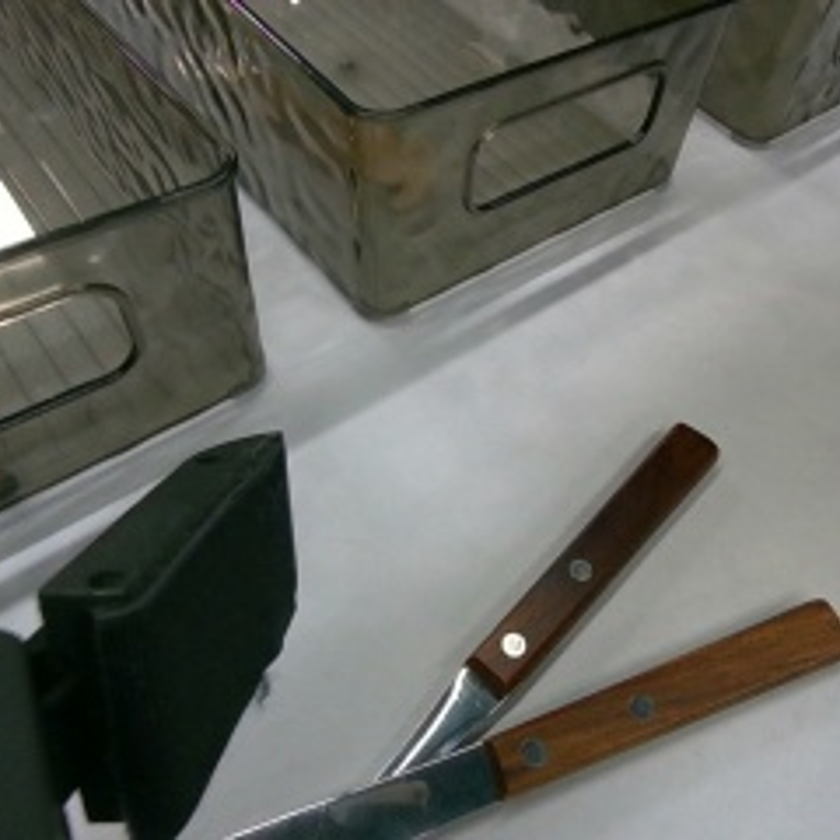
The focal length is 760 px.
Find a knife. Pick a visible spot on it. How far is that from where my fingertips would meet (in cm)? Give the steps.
Where the fingertips would meet: at (586, 471), depth ≈ 11.4 cm
Knife: at (411, 803), depth ≈ 16.2 cm
Forward = object depth − fingertip depth = 16.2 − 11.4 = 4.8 cm
Right of the fingertips ≈ -3.3 cm
Down from the fingertips ≈ 7.4 cm
Distance = √(forward² + right² + down²) = √(4.8² + (-3.3)² + 7.4²) = 9.4 cm
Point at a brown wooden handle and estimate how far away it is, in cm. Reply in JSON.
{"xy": [796, 642], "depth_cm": 19.2}
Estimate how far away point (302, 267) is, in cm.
25.8
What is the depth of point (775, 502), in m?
0.228
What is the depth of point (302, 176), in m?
0.230
